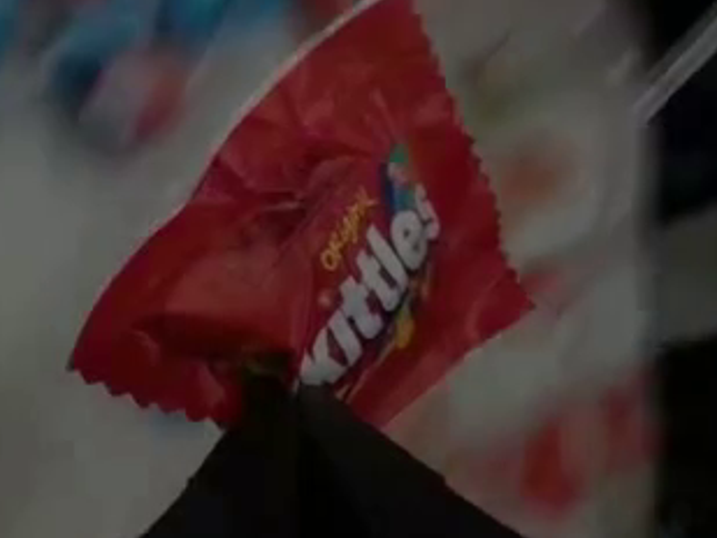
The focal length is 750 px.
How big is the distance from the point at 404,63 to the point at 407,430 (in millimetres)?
178

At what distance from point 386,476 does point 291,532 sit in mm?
15

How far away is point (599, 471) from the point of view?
37.9 centimetres

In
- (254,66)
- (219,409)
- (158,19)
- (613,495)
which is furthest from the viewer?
(613,495)

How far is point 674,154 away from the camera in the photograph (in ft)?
2.552

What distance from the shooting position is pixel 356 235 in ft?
0.408

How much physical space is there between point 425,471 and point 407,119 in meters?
0.070

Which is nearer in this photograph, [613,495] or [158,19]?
[158,19]

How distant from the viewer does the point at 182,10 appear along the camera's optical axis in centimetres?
24.5

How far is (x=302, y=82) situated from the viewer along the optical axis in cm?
11.8

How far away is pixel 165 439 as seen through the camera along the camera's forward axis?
7.95 inches

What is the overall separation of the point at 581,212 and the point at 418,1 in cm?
15.8

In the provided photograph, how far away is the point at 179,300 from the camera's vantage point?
10.7 cm

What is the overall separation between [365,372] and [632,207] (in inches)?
17.59

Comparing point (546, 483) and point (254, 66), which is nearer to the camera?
point (254, 66)

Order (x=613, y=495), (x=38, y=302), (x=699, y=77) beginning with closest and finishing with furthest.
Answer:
1. (x=38, y=302)
2. (x=613, y=495)
3. (x=699, y=77)

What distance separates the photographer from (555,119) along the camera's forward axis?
1.611ft

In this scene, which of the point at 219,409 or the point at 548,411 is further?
the point at 548,411

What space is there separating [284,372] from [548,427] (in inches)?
10.52

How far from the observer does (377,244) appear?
5.02 inches

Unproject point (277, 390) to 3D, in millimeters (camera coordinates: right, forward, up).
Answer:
(-11, 103, -17)

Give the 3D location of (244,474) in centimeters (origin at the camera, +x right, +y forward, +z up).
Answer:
(-1.1, 7.3, -2.0)

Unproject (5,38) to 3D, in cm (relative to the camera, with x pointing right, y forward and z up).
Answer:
(-9.5, 19.1, 6.3)
